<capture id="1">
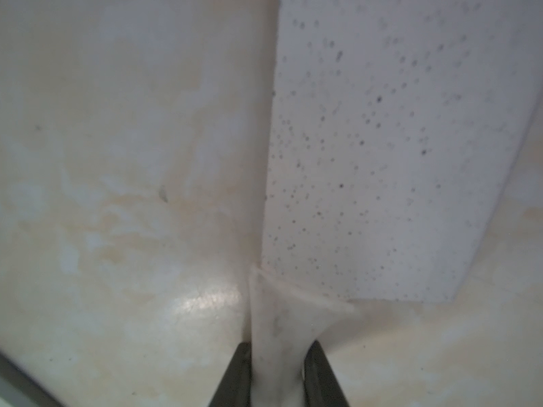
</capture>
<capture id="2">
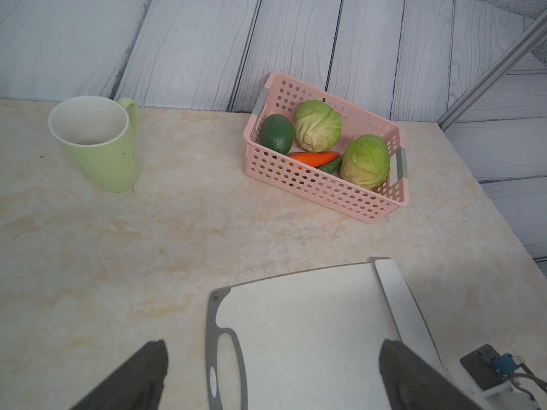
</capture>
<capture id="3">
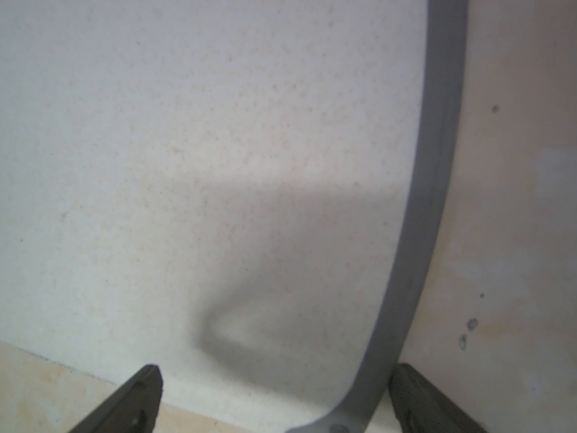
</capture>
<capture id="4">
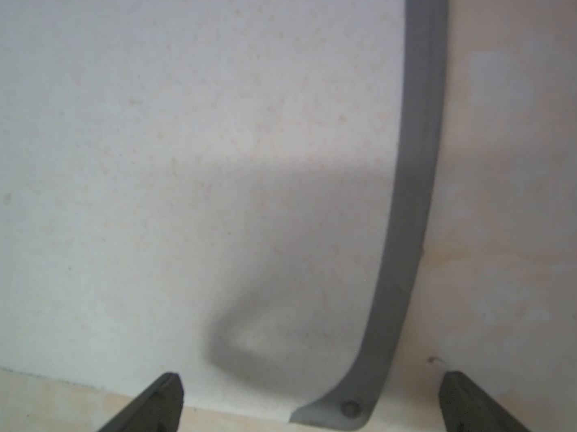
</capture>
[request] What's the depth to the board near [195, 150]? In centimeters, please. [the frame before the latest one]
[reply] 9.5 cm
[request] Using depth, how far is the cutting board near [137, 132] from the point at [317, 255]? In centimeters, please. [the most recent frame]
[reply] 7.3 cm
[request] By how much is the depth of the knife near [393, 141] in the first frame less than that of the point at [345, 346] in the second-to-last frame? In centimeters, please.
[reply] 2.4 cm
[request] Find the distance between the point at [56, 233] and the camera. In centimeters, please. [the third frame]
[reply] 11.3 cm
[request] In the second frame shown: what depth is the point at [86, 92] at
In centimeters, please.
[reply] 39.8 cm
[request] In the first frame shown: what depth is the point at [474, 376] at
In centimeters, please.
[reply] 9.2 cm
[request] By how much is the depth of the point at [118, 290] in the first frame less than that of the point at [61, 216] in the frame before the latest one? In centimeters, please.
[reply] 2.4 cm
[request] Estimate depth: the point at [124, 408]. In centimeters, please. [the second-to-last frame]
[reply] 6.6 cm
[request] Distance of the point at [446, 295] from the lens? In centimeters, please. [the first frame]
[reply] 8.0 cm
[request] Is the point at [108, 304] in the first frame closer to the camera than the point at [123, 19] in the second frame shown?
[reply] yes
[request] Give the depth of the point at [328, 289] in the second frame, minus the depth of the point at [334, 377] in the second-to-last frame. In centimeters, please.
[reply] 26.0 cm
